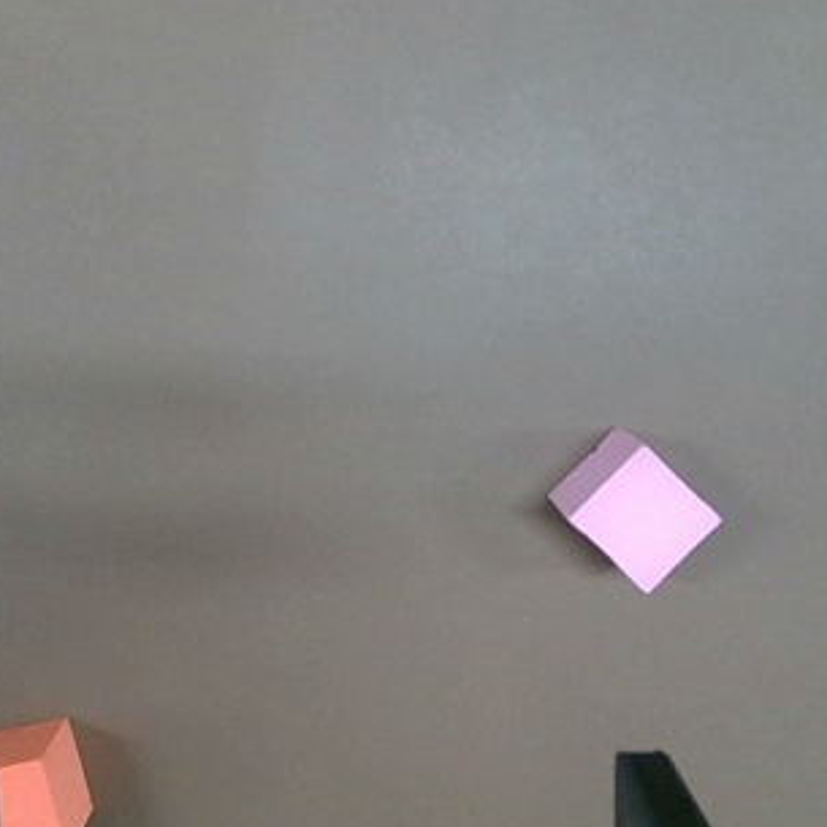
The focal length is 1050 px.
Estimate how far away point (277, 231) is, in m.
0.610
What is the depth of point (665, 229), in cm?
61.3
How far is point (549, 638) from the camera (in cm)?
64.0
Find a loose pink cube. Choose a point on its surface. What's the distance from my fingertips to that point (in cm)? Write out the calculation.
Where the fingertips would meet: at (308, 768), depth ≈ 16.4 cm
Loose pink cube: at (638, 513), depth ≈ 57.1 cm
Ahead = object depth − fingertip depth = 57.1 − 16.4 = 40.7 cm
Right of the fingertips ≈ 15.3 cm
Down from the fingertips ≈ 1.0 cm
Distance = √(ahead² + right² + down²) = √(40.7² + 15.3² + 1.0²) = 43.5 cm
